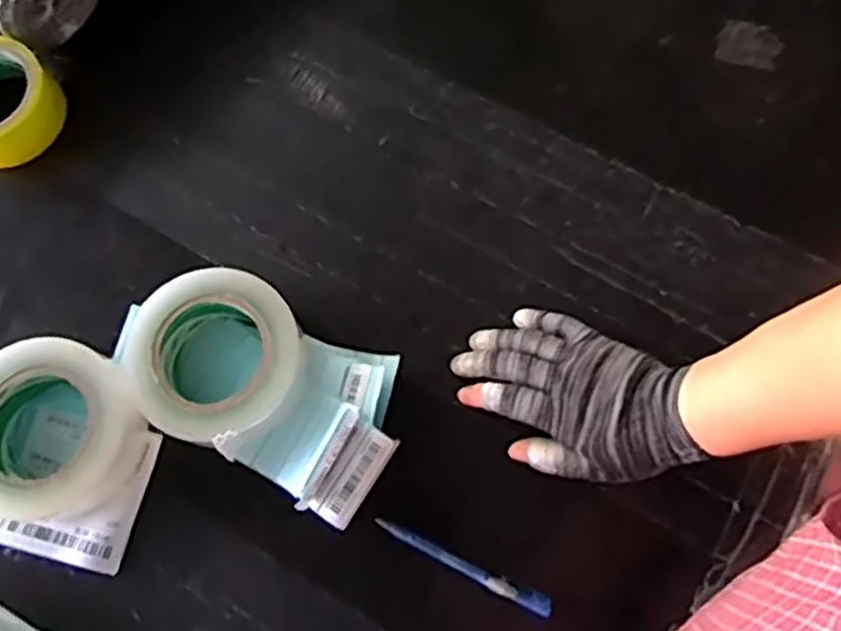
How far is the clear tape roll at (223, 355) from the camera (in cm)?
55.3
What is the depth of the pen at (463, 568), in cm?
53.4
